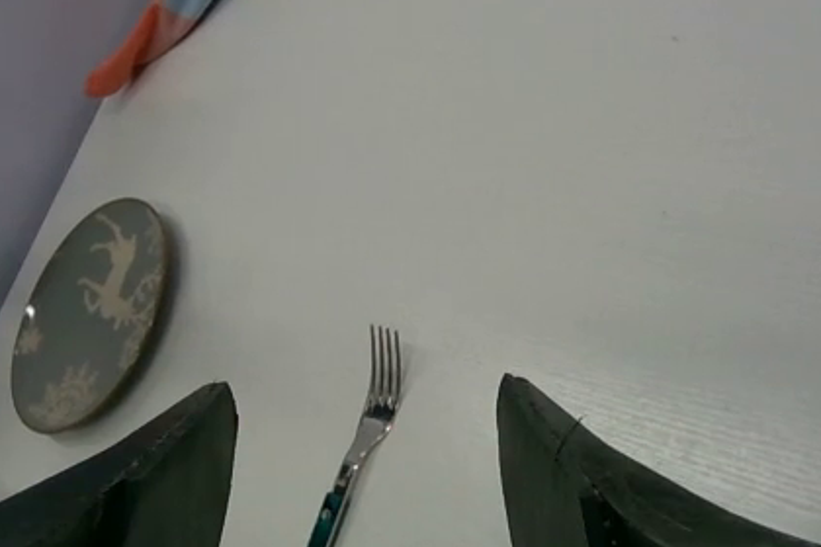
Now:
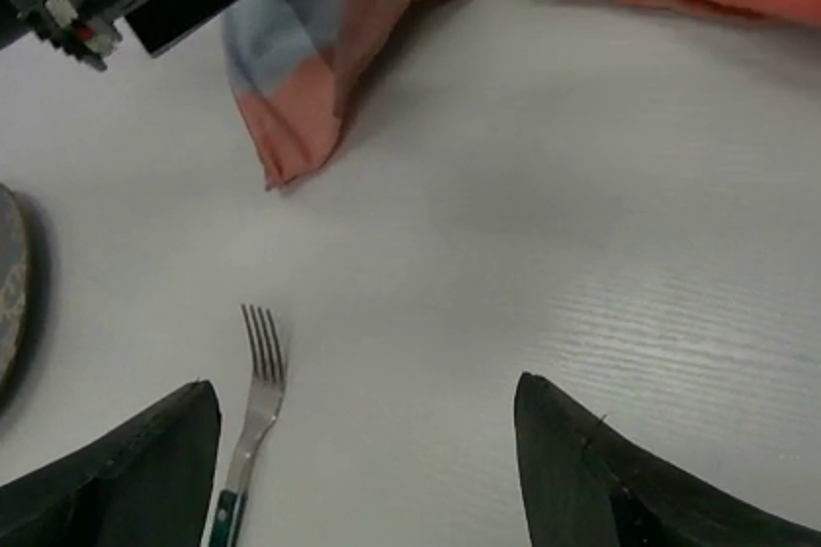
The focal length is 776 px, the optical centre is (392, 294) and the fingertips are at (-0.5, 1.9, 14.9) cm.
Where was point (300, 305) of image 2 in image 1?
[422, 328]
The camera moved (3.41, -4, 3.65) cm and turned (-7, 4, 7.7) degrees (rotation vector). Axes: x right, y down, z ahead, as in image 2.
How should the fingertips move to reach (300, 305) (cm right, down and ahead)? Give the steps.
Match in image 1: (422, 328)
Lens distortion: small
With the camera's turn undone = (422, 328) rotated by (7, -4, -7.7) degrees = (366, 233)
Disparity in y = 233 - 305 = -72 px
Pixels from centre = 233 - 294 = -61 px
Depth = (focal length · move down - pixels from centre · move ahead) / disparity = (776 · (-4) - (-61) · 3.65) / (-72) = (-3104 - (-222.65)) / (-72) = -2881.35 / (-72) = 40.0 cm
Right of the camera = (x - centre x) · depth / focal length = (300 - 392) · 40.0 / 776 = -4.7 cm
Down from the camera = (y - centre y) · depth / focal length = (305 - 294) · 40.0 / 776 = 0.6 cm
Offset = (right, down, depth) - fingertips = (-4.7, 0.6, 40.0) - (-0.5, 1.9, 14.9) = (-4.2, -1.3, 25.1) cm
Is that point where the fingertips would close? no
